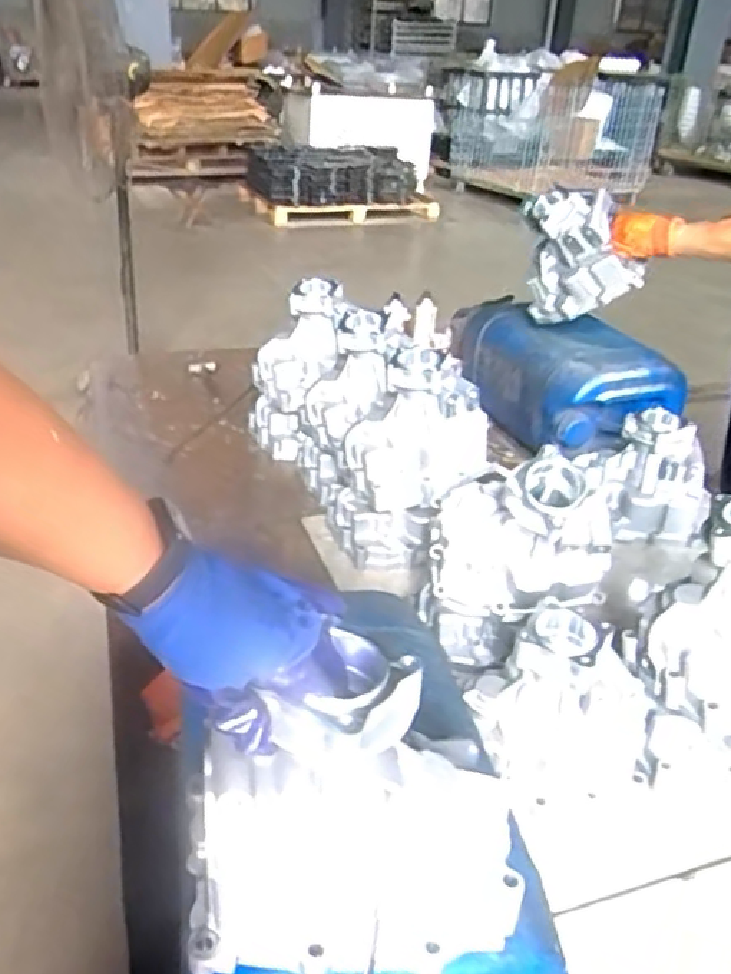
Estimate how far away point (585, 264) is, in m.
1.519
